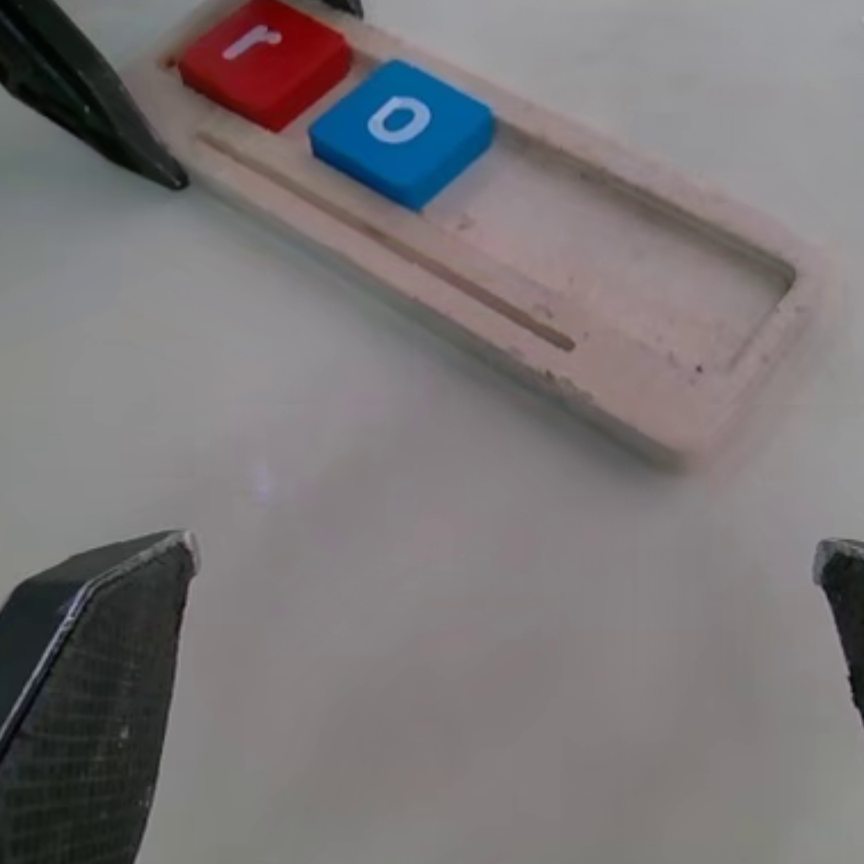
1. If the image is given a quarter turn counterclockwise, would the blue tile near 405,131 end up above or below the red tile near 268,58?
above
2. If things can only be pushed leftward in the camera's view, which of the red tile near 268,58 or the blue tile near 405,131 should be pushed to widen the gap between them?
the red tile
